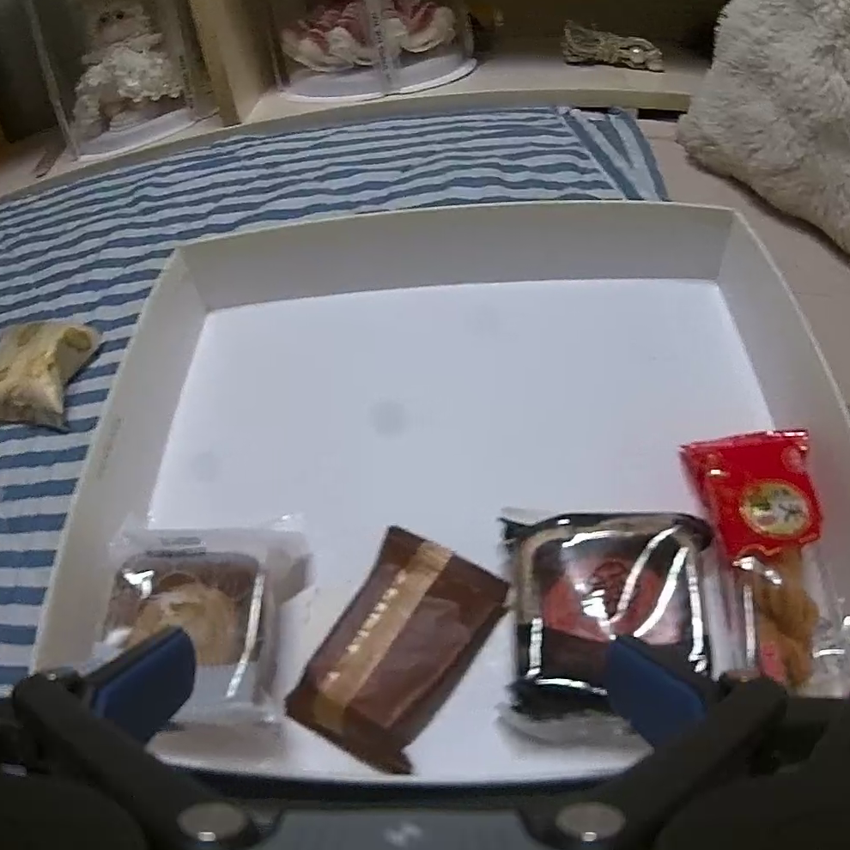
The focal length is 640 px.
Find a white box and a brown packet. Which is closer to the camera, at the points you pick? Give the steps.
White box: pixel (737, 250), depth ≈ 29.9 cm
Brown packet: pixel (403, 638), depth ≈ 23.4 cm
Compare the depths: 23.4 < 29.9
Closer: brown packet
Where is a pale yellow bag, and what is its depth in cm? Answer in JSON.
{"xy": [33, 371], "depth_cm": 32.3}
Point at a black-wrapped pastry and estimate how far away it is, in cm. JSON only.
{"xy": [600, 585], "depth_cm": 21.9}
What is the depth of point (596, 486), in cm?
27.0
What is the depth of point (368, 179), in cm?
42.2
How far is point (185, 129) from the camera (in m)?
0.53
